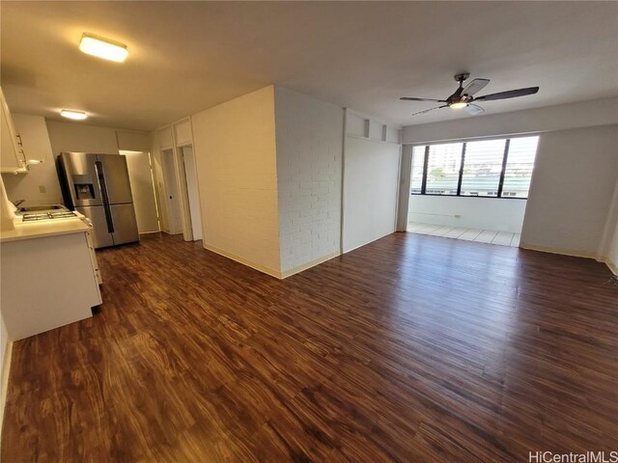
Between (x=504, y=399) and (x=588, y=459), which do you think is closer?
(x=588, y=459)

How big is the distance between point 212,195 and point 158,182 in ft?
9.60

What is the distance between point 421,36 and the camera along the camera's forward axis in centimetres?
203

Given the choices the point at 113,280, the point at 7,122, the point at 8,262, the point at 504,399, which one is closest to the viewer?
the point at 504,399

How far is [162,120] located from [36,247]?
362cm

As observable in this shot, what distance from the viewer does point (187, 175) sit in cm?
556

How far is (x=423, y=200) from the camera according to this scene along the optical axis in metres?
7.66

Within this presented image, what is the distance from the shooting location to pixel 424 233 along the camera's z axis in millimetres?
6340

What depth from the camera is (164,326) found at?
249cm

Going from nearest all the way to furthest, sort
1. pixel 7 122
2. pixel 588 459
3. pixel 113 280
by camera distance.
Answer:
pixel 588 459, pixel 7 122, pixel 113 280

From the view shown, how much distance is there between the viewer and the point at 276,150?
3.23 metres

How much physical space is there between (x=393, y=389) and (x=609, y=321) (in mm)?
2665

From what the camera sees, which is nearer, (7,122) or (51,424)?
(51,424)

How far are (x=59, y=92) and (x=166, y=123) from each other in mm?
2158

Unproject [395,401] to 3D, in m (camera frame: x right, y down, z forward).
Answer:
(0.59, 1.16, 1.64)

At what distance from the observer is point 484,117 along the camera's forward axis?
490 centimetres

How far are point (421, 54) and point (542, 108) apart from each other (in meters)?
3.73

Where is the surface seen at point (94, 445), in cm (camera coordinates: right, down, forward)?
(-122, 121, 138)

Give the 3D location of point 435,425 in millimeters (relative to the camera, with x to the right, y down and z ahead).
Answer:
(777, 1190, 1482)

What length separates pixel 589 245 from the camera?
4.41 metres

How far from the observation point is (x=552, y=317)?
260 cm

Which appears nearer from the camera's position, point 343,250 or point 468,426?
point 468,426

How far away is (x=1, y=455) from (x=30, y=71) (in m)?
3.52
